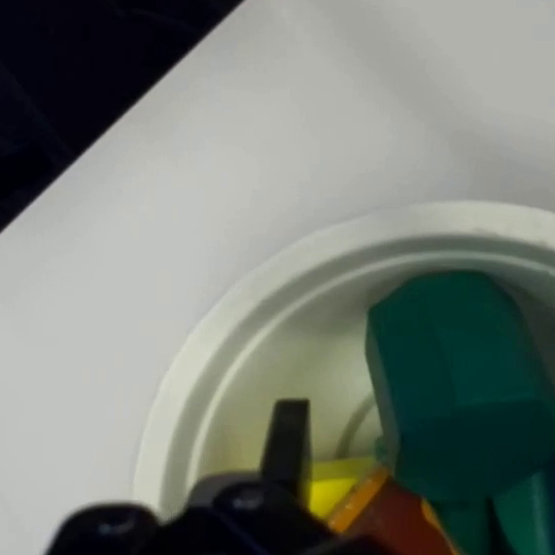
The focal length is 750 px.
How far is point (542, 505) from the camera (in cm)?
17.1
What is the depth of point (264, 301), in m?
0.17
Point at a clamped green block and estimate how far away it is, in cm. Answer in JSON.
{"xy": [459, 378], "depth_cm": 15.6}
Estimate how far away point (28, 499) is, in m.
0.27
